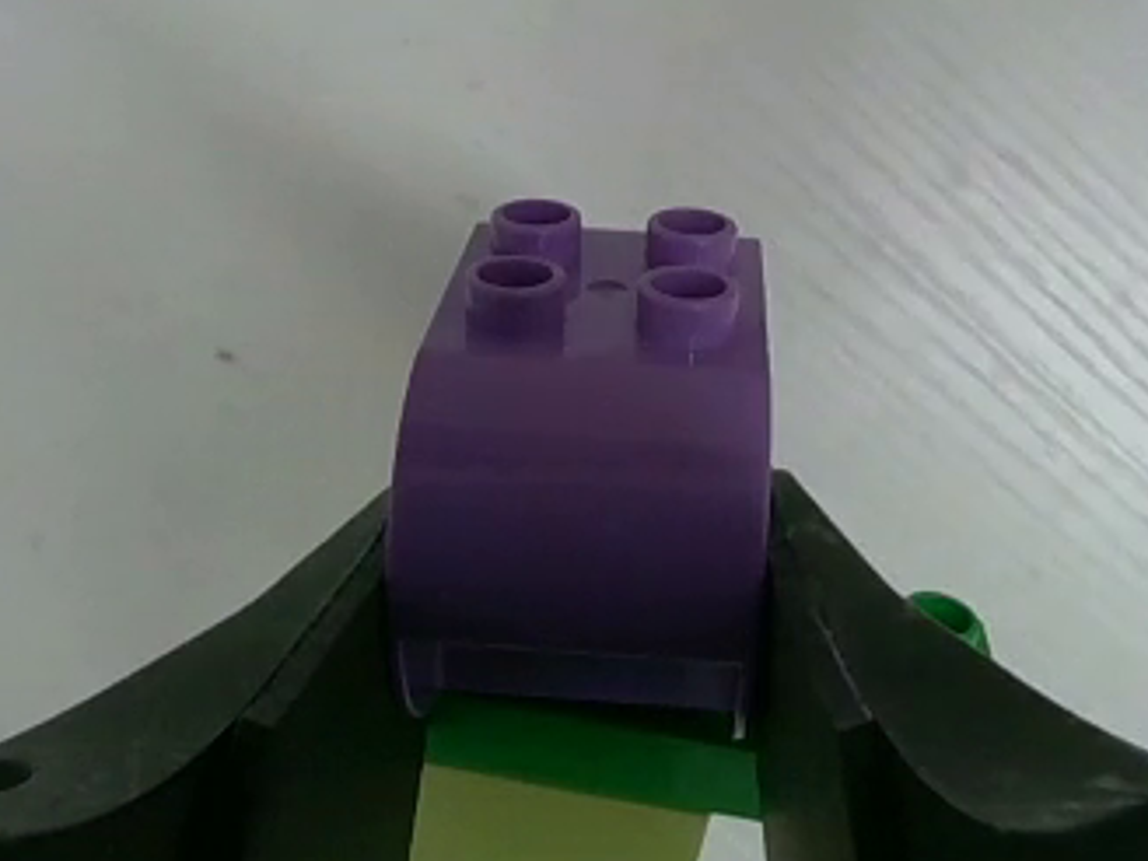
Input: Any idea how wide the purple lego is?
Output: 3.1 cm
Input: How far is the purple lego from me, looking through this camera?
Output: 11.6 cm
